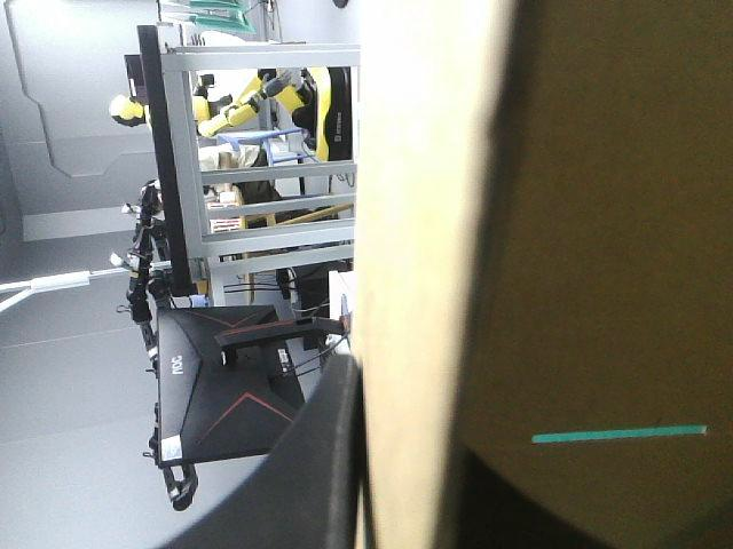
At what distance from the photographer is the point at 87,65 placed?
450.8 cm

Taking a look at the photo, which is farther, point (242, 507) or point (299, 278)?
point (299, 278)

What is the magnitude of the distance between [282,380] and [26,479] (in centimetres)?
197.1

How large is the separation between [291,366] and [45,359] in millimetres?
2508

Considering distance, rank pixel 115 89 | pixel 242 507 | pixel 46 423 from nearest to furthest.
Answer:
pixel 242 507, pixel 46 423, pixel 115 89

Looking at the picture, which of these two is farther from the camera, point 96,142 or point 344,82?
point 96,142

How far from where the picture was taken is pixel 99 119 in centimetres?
468.4

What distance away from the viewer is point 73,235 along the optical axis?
4.969 metres

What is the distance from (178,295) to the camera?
194.2cm

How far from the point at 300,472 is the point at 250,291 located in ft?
7.910

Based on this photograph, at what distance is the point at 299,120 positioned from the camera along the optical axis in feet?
11.088

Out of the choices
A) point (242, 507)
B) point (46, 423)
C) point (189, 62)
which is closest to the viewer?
point (242, 507)

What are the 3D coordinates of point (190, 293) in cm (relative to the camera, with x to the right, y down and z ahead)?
(-58.8, 16.3, 195.7)

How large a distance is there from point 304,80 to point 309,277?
1.456 m

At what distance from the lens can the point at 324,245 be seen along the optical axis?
228.4 cm

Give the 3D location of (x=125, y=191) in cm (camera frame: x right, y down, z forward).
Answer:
(-208.0, -48.3, 502.6)

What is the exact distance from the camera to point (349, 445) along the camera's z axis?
3.29 inches

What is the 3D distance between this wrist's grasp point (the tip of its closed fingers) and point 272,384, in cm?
153.1

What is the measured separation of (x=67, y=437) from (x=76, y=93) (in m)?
2.823

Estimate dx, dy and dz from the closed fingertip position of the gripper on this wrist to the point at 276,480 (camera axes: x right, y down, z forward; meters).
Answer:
(-0.012, -0.002, -0.048)

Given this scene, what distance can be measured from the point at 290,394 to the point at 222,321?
0.387 meters

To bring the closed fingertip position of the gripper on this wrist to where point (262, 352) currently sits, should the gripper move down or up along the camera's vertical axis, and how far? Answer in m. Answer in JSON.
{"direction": "down", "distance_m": 0.288}

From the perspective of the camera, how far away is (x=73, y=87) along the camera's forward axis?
4.543 m

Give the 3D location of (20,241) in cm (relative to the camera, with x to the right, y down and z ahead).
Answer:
(-291.0, -3.7, 488.1)

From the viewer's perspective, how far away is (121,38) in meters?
4.497

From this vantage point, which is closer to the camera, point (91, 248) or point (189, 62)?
point (189, 62)

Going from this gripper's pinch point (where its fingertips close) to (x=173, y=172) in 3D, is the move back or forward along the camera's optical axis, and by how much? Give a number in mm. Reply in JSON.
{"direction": "forward", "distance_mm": 1712}
